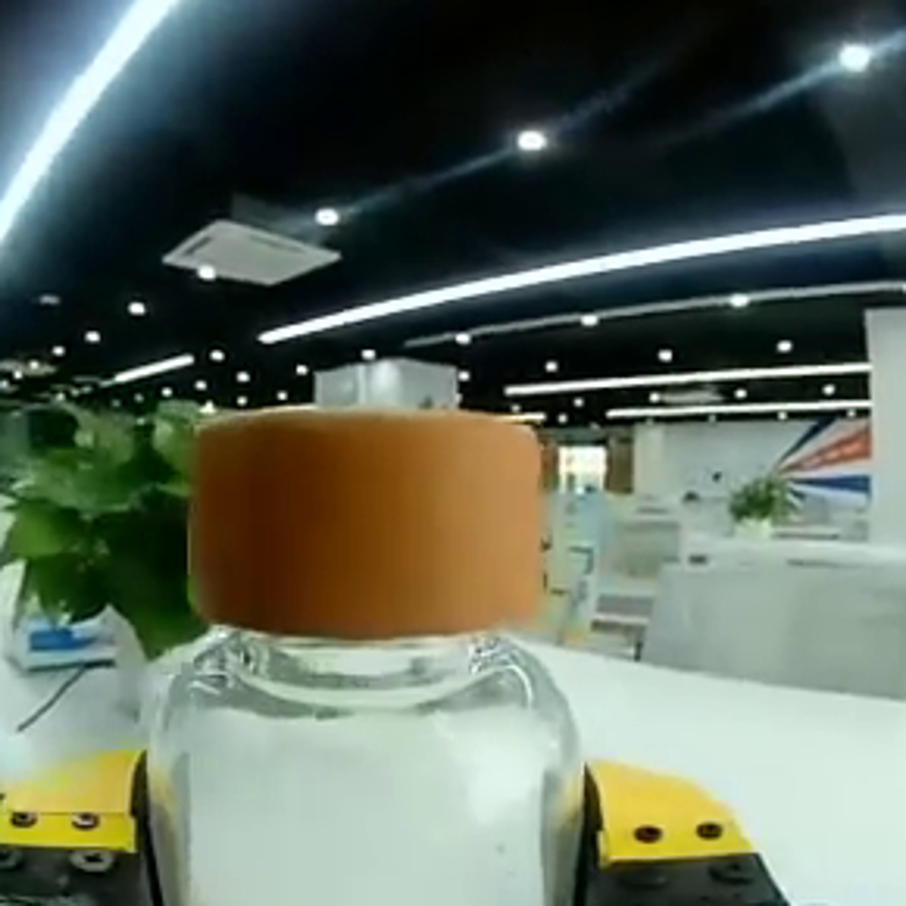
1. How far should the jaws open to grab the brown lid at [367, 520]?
Close to 0.03 m.
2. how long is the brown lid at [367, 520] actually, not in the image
Estimated 0.05 m.
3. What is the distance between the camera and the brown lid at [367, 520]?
Estimated at 0.07 m.
